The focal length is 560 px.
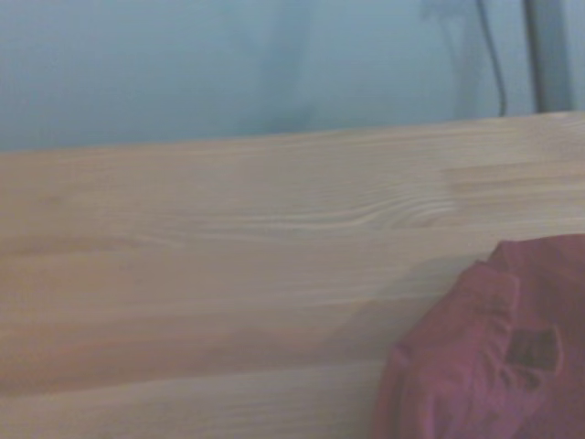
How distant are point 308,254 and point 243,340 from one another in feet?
0.218

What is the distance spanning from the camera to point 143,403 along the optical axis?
0.966ft

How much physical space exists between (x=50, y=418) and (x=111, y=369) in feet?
0.122

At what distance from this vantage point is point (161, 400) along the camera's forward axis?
0.295 metres

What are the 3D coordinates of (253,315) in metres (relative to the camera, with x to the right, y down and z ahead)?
(-0.021, 0.053, 0.321)

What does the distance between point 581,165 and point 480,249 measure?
0.335 feet

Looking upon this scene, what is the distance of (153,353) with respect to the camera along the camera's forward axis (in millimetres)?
309

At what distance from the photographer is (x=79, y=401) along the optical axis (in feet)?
0.971

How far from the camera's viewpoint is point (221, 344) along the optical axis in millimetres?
312

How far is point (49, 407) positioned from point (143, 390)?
1.88 inches

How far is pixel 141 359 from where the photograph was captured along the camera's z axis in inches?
12.11

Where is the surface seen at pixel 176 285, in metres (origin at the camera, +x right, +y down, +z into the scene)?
(-0.067, 0.037, 0.332)

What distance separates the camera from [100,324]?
0.319m

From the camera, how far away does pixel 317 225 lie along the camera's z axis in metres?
0.355

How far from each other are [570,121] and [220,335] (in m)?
0.287

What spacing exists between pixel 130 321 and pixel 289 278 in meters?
0.094

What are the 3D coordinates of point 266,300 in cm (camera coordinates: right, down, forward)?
(-1.4, 4.5, 32.6)

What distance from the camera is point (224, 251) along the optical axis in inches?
13.60
